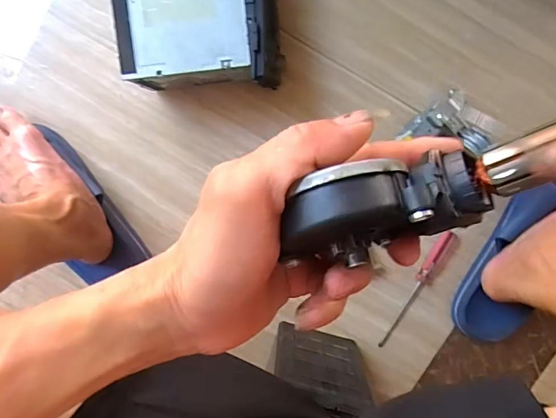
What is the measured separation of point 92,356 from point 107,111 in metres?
0.495

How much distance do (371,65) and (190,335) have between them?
1.718 ft

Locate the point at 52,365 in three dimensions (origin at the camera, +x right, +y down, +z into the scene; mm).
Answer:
(-95, 66, 188)

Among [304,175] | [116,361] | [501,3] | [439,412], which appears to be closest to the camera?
[304,175]

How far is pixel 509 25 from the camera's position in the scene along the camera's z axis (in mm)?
605

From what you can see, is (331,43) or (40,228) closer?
(40,228)

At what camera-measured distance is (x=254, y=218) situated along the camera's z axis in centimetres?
17.4

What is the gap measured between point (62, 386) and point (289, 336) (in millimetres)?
449

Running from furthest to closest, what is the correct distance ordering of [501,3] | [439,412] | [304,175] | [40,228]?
[501,3], [40,228], [439,412], [304,175]

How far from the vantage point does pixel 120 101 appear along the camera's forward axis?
0.624 meters

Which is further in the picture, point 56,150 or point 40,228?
point 56,150

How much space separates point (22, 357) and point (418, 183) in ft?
0.578

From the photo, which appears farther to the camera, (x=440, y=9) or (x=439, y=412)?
(x=440, y=9)

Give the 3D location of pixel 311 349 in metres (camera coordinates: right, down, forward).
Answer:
(0.044, 0.186, 0.590)

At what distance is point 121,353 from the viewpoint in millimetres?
196

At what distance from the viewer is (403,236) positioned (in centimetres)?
22.1

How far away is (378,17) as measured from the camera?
610 mm

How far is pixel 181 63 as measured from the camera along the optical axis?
517 mm

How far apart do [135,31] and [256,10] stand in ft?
0.467

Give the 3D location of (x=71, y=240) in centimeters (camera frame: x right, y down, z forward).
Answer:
(-23.6, 3.6, 51.1)

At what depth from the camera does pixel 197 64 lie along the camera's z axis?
515 millimetres

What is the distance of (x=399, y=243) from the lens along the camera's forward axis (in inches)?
8.74

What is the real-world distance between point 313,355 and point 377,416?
0.197 meters
